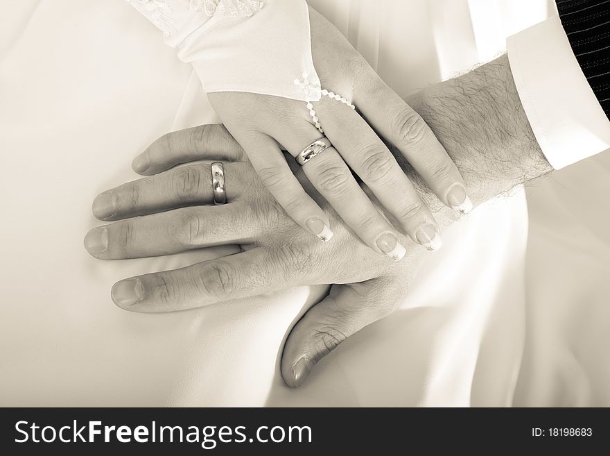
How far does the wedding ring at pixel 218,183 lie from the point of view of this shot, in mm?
433
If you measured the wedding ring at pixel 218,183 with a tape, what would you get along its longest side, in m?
0.022
